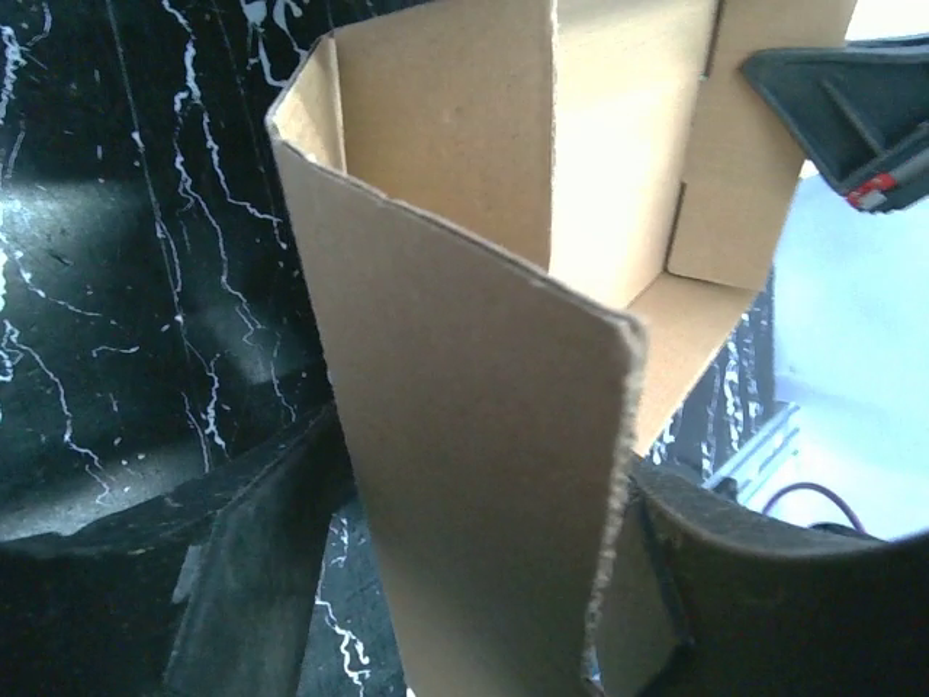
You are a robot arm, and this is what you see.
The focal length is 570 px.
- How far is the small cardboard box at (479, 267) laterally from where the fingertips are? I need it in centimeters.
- Something like 0.5 cm right.
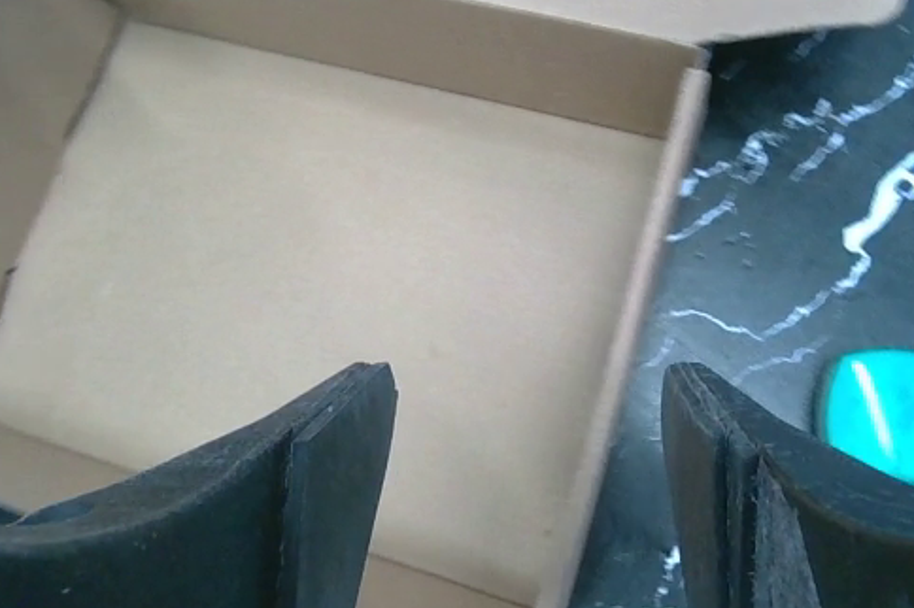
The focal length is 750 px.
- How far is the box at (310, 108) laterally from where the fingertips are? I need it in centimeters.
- Something like 9.2 cm left.
